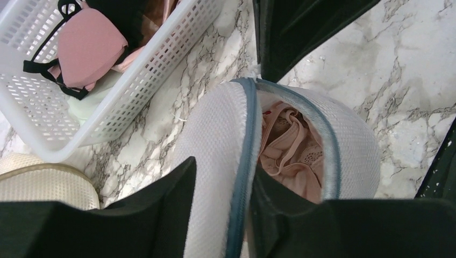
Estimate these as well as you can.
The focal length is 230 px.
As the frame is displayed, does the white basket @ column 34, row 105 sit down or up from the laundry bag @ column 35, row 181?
up
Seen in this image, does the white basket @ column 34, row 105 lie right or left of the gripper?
left
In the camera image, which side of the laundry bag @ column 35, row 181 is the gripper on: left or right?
right
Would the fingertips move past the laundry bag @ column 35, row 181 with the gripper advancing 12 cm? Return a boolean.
true
